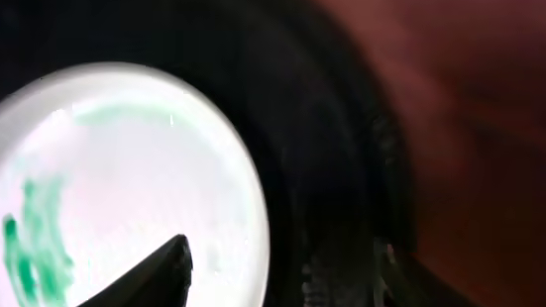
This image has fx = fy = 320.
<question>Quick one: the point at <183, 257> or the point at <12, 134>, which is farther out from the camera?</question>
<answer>Looking at the point at <12, 134> and the point at <183, 257>, the one further back is the point at <12, 134>.</answer>
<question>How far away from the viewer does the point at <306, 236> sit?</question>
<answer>The point at <306, 236> appears at a camera distance of 16.0 centimetres.</answer>
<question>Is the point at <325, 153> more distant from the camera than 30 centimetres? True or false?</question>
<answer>False.</answer>
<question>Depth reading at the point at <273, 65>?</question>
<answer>From the lens, the point at <273, 65> is about 17.9 centimetres away.</answer>
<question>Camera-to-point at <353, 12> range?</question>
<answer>From the viewpoint of this photo, the point at <353, 12> is 18.2 centimetres away.</answer>
